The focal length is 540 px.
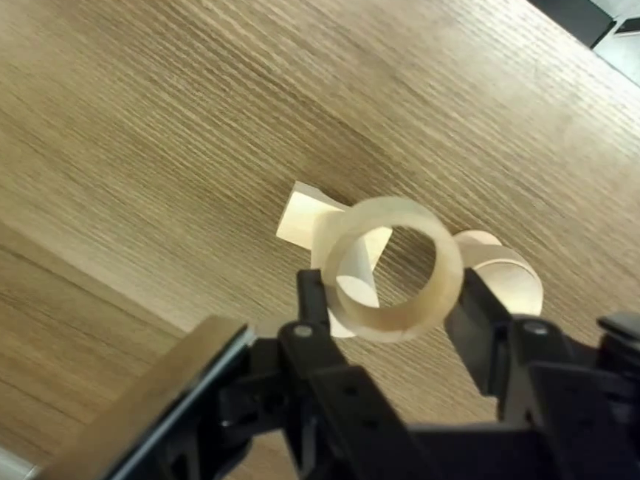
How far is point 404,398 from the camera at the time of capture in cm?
38.2

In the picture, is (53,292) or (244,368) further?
(53,292)

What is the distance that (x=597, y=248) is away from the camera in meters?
0.342

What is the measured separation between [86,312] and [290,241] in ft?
0.527

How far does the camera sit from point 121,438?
8.9 centimetres

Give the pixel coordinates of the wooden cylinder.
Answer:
(356,281)

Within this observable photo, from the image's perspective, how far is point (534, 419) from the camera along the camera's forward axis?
0.097 m

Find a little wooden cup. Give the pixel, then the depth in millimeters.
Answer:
[480,252], 299 millimeters

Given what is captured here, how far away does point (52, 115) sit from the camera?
32.6cm

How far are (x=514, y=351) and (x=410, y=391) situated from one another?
0.274m

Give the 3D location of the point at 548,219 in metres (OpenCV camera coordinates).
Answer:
(0.140, -0.012, 0.337)

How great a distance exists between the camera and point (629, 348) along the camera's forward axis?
0.398ft

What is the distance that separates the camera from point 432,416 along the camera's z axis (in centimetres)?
38.6

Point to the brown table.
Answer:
[161, 161]

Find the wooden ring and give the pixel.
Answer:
(450, 272)

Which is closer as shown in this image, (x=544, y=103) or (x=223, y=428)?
(x=223, y=428)

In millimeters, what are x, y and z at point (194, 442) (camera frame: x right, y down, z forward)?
(-25, 40, 106)

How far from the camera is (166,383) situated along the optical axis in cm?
10.5

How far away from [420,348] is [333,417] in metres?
0.291

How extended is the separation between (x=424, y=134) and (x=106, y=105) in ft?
0.628

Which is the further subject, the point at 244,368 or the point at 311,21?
the point at 311,21
